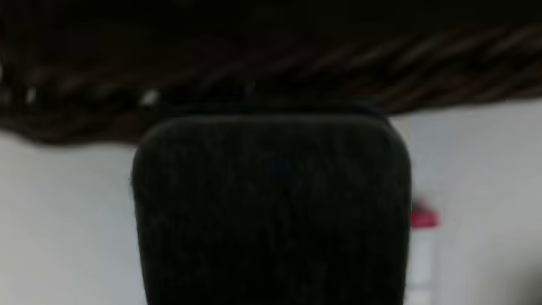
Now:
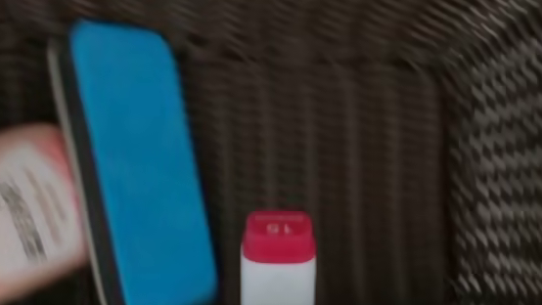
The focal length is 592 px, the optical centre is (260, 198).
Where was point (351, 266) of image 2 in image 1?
out of view
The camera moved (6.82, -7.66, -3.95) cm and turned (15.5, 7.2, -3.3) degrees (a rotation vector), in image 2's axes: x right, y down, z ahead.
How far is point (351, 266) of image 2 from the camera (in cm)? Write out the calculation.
Same point in image 1: out of view, so can't triangulate
Depth ≈ 29.3 cm
